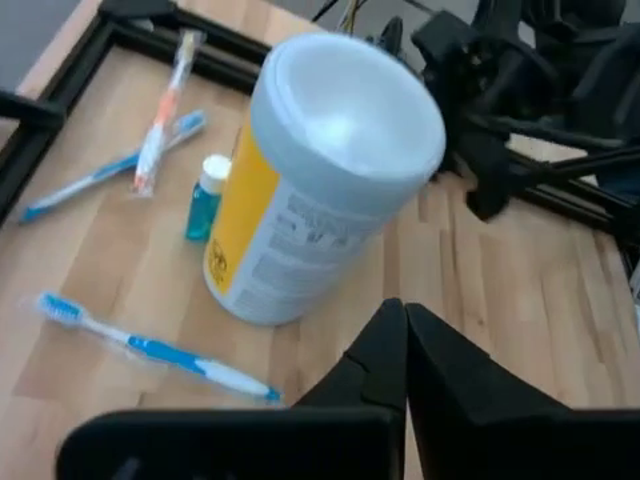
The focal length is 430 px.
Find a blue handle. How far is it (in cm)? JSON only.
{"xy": [163, 352], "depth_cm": 31.7}
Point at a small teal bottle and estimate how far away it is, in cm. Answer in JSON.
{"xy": [216, 164], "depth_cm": 31.2}
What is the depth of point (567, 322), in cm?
53.3
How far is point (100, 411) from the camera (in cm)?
28.7
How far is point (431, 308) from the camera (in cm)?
45.2
